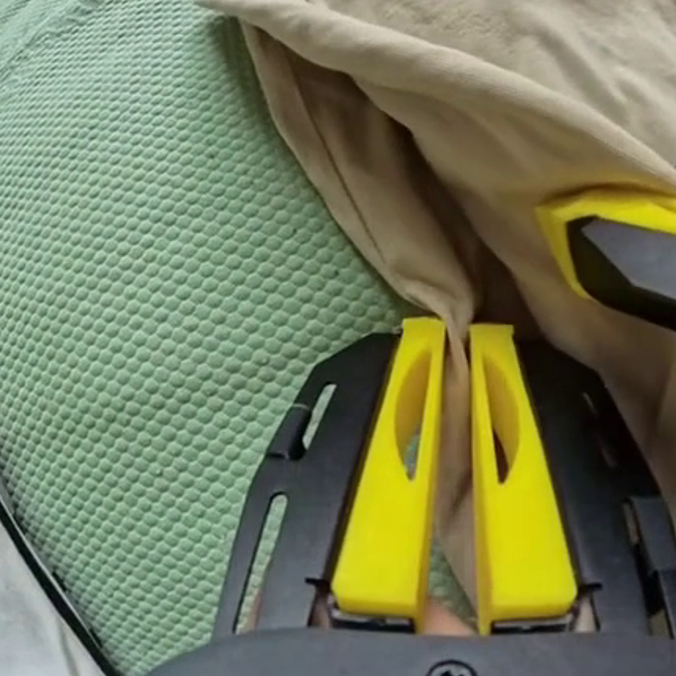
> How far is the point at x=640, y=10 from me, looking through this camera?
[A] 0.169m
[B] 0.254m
[A] 0.169m
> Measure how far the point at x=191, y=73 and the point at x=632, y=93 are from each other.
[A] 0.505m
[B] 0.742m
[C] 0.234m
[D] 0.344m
[C] 0.234m
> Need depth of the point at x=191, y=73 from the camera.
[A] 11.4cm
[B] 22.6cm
[B] 22.6cm
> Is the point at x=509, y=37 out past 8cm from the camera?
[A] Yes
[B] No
[A] Yes
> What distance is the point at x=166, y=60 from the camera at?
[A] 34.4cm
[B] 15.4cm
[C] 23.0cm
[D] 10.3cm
[C] 23.0cm
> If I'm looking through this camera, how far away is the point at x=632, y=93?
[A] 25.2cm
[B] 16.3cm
[B] 16.3cm
